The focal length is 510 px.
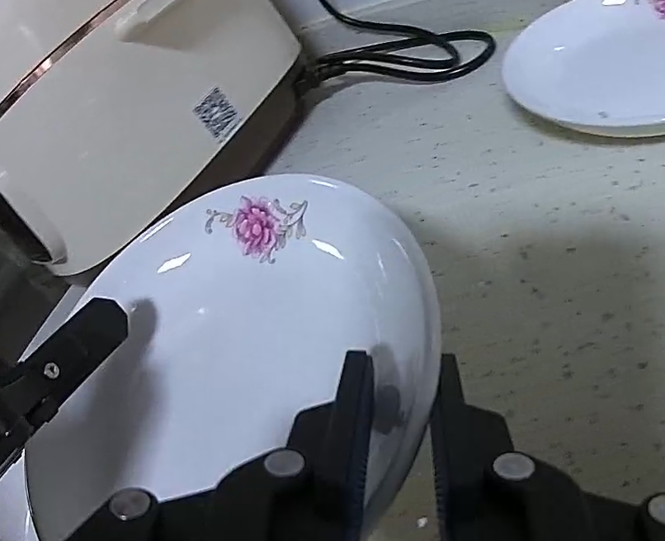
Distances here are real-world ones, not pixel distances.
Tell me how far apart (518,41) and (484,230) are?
0.125m

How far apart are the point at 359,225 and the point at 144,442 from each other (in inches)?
4.24

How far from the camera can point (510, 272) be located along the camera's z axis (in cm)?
18.6

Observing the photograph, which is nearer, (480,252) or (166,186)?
(480,252)

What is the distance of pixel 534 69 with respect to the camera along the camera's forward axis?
0.808ft

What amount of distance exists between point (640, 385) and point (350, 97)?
30.2cm

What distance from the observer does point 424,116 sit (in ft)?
0.967

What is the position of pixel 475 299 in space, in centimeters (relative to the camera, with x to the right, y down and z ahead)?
(5.4, 1.1, 18.7)

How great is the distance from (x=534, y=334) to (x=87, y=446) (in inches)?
6.43

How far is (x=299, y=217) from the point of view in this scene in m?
0.174

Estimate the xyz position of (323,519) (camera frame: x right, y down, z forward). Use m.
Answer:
(-0.002, 0.039, 0.074)

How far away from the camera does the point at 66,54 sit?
236mm

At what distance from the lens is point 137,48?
26.0 cm

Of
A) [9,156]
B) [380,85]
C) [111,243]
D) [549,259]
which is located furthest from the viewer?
[380,85]

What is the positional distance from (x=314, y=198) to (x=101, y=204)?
17.4 cm

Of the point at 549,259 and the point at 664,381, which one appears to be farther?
the point at 549,259

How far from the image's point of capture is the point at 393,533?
0.145 meters

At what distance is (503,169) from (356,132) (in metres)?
0.128

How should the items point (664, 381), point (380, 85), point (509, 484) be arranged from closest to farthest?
1. point (509, 484)
2. point (664, 381)
3. point (380, 85)

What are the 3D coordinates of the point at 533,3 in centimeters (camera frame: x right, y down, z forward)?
(13.1, -18.0, 28.7)

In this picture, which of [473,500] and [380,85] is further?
[380,85]

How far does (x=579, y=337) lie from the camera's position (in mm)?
153

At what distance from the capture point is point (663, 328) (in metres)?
0.136
